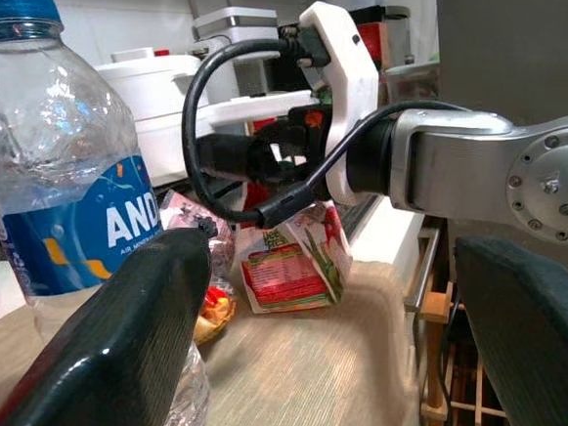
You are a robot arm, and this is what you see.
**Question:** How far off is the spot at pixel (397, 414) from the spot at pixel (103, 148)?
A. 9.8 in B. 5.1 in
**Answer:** A

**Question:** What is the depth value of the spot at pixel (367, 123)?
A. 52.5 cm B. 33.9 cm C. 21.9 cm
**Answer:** C

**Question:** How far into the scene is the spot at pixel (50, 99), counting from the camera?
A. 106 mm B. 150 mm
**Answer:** B

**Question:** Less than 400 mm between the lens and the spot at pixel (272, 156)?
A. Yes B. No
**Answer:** A

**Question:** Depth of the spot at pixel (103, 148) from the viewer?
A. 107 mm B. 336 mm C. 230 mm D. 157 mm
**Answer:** D

